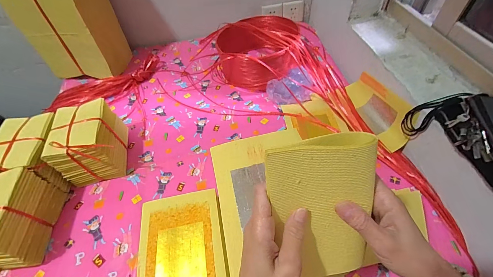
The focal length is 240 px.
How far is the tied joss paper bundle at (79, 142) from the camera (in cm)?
60.7
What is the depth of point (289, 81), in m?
0.680
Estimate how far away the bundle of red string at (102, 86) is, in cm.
82.6
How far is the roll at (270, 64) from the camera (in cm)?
79.6
